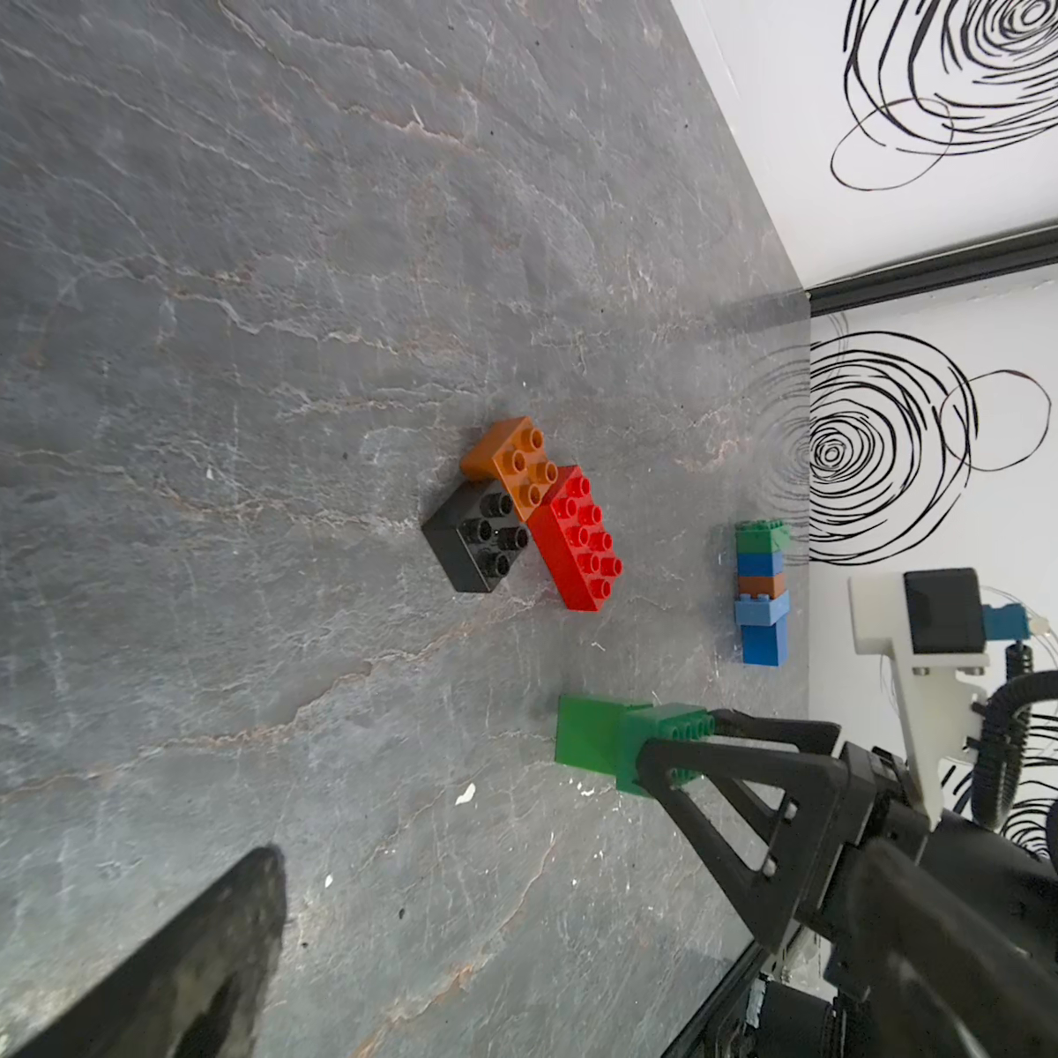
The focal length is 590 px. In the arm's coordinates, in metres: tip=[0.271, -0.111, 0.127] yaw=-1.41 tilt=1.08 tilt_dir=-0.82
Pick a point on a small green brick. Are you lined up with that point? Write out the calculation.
Small green brick: at (584, 747)
Spot straight below the gripper: (194, 747)
Offset right in the picture ≈ 0.171 m
Offset up in the picture ≈ -0.038 m
Picture right, in the arm's axes = (cos(yaw), sin(yaw)) = (cos(-1.41), sin(-1.41)) = (0.160, -0.987)
Picture up, in the arm's axes = (-sin(yaw), cos(yaw)) = (0.987, 0.160)
Move = offset right × picture right + offset up × picture up = 0.171 × (0.160, -0.987) + (-0.038) × (0.987, 0.160) = (-0.010, -0.175) m
Goal = tip + move = (0.271, -0.111) + (-0.010, -0.175) = (0.261, -0.286) m
Distance to move = √((-0.010)² + (-0.175)²) = 0.175 m
Lined up (within 0.02 m)? 0.175 ≥ 0.02, so no
